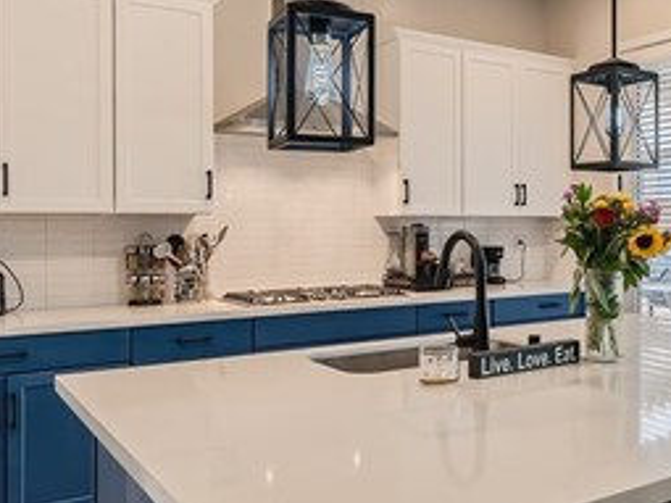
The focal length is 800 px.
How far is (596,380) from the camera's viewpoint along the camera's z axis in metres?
1.96

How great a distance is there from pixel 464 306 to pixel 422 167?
2.95ft

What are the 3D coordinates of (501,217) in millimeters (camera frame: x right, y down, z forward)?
(1115, -228, 5235)

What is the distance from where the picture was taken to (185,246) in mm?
4383

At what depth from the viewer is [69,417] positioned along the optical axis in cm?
371

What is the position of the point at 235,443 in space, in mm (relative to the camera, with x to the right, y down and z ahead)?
(-165, 344, 1536)

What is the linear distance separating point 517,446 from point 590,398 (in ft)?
1.38

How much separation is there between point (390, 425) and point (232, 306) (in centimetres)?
254

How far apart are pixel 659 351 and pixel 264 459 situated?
4.81 ft

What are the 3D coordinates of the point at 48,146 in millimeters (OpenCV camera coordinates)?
(-1215, -474, 3913)

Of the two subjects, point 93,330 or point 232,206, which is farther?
point 232,206

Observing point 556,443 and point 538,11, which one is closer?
point 556,443

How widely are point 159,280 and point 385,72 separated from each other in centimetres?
176

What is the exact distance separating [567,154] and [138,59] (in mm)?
2755

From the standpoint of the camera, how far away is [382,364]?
2382 mm

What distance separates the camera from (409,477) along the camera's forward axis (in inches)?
50.4

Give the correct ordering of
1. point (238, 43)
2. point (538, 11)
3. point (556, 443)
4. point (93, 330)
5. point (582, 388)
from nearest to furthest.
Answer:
point (556, 443) < point (582, 388) < point (93, 330) < point (238, 43) < point (538, 11)

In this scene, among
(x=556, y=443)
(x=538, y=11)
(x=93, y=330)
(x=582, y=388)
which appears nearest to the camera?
(x=556, y=443)

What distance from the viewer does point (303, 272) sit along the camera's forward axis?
4.83m

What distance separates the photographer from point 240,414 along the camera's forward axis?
69.2 inches

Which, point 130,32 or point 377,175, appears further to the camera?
point 377,175

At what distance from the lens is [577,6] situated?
17.4 feet

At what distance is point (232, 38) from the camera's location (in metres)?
4.60
